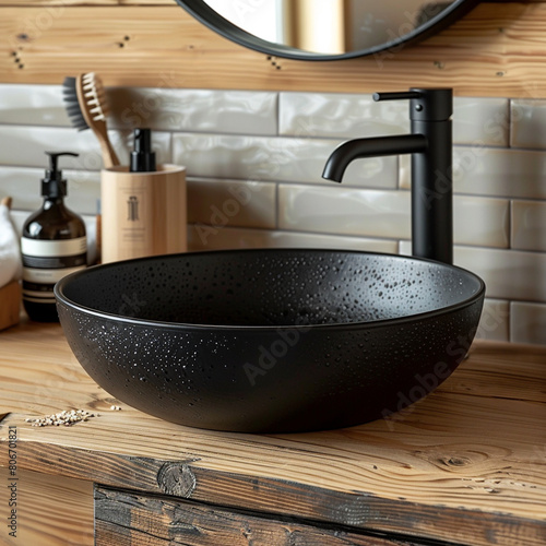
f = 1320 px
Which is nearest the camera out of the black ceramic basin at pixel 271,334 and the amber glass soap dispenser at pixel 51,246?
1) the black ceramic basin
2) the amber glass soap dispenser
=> 1
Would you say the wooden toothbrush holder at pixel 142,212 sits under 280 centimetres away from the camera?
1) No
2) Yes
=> 2
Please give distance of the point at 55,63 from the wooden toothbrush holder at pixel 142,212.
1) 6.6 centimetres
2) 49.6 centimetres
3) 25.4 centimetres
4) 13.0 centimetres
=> 3
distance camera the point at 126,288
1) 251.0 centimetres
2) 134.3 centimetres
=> 2
